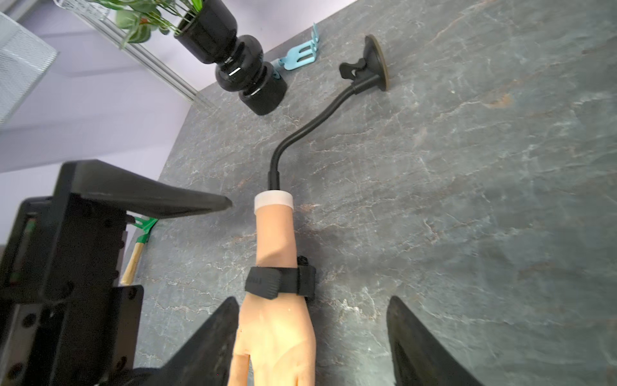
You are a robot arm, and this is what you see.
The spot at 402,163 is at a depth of 248 mm.
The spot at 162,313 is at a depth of 383 mm.
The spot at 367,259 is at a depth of 229 mm.
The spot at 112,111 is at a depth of 604 mm.
